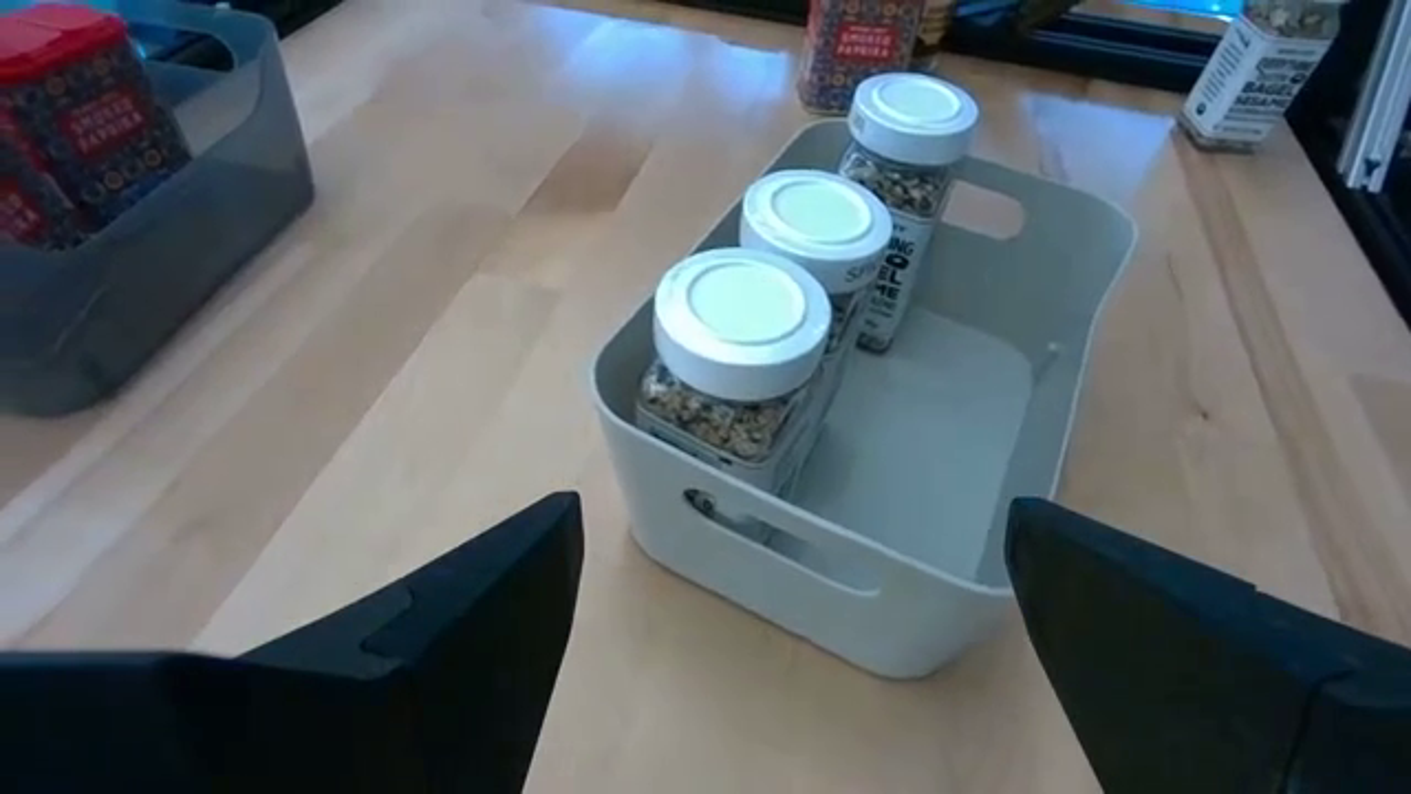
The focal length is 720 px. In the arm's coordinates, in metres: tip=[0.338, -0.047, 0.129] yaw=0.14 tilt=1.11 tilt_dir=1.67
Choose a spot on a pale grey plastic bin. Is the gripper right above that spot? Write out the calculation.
Pale grey plastic bin: pixel (865, 561)
Going straight down, the gripper lands at: (710, 791)
Offset right in the image ~ 0.034 m
Offset up in the image ~ 0.036 m
Image right, in the arm's axes = (cos(yaw), sin(yaw)) = (cos(0.14), sin(0.14)) = (0.990, 0.140)
Image up, in the arm's axes = (-sin(yaw), cos(yaw)) = (-0.140, 0.990)
Move = offset right * image right + offset up * image up = 0.034 * (0.990, 0.140) + 0.036 * (-0.140, 0.990) = (0.029, 0.040) m
New position = tip + move = (0.338, -0.047) + (0.029, 0.040) = (0.367, -0.007) m
Distance to move = sqrt(0.029**2 + 0.040**2) = 0.049 m
Lined up (within 0.02 m)? 0.049 >= 0.02, so no
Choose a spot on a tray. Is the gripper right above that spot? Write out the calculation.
Tray: pixel (100, 298)
Going straight down, the gripper lands at: (710, 791)
Offset right in the image ~ -0.234 m
Offset up in the image ~ 0.149 m
Image right, in the arm's axes = (cos(yaw), sin(yaw)) = (cos(0.14), sin(0.14)) = (0.990, 0.140)
Image up, in the arm's axes = (-sin(yaw), cos(yaw)) = (-0.140, 0.990)
Move = offset right * image right + offset up * image up = -0.234 * (0.990, 0.140) + 0.149 * (-0.140, 0.990) = (-0.253, 0.115) m
New position = tip + move = (0.338, -0.047) + (-0.253, 0.115) = (0.085, 0.068) m
Distance to move = sqrt((-0.253)**2 + 0.115**2) = 0.278 m
Lined up (within 0.02 m)? 0.278 >= 0.02, so no
